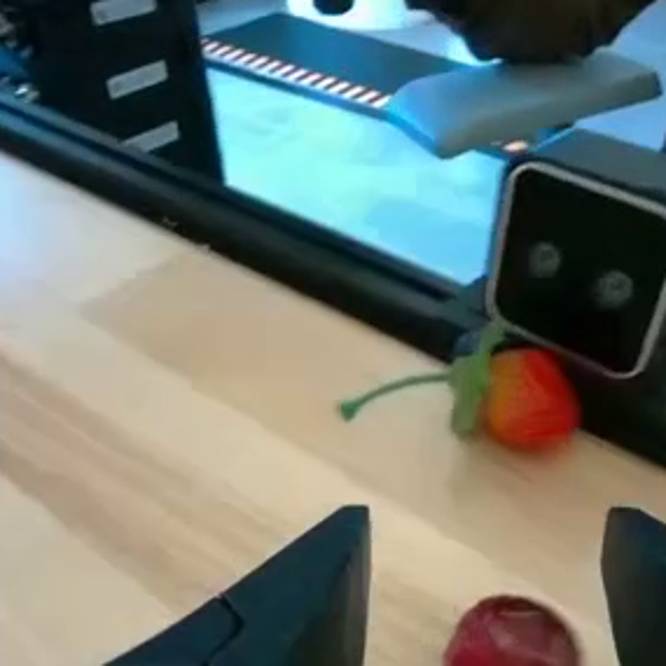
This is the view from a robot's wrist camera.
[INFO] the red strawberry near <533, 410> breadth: 21 mm.
